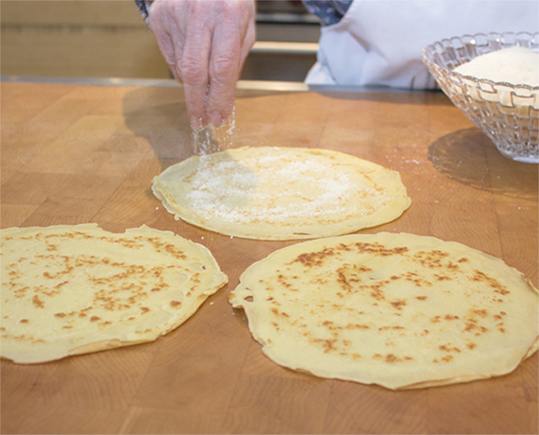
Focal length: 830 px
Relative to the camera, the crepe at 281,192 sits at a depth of 30.0 inches.
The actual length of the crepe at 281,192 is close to 9.3 inches.
